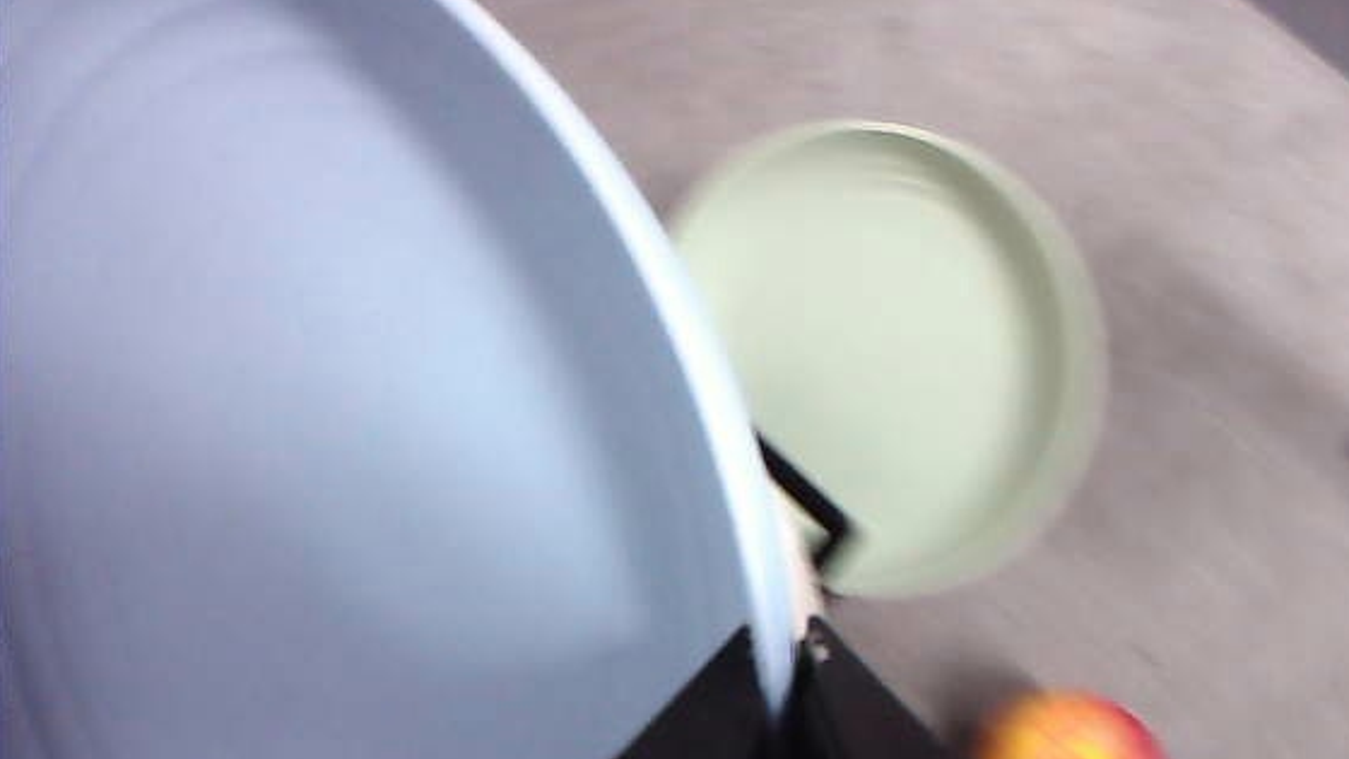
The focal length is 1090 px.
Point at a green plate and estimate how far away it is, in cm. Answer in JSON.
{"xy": [902, 304], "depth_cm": 45.6}
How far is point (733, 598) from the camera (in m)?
0.139
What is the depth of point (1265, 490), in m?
0.594
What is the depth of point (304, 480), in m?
0.174
